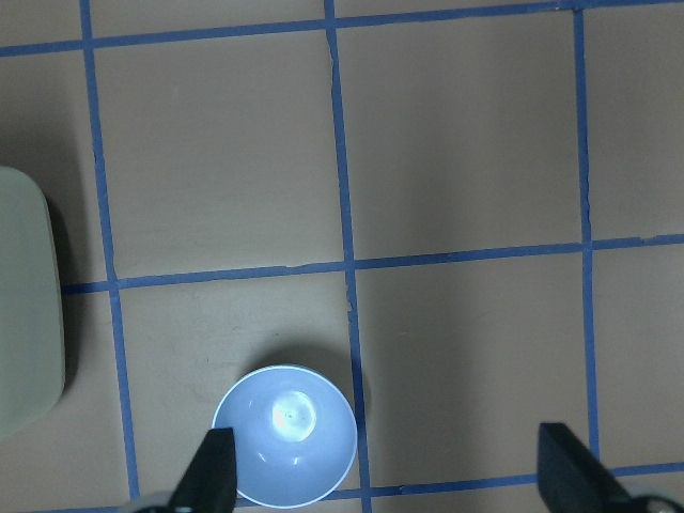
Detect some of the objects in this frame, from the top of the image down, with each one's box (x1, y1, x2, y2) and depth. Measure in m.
1. pale green plastic container: [0, 167, 64, 441], 0.443 m
2. light blue bowl: [213, 366, 357, 509], 0.512 m

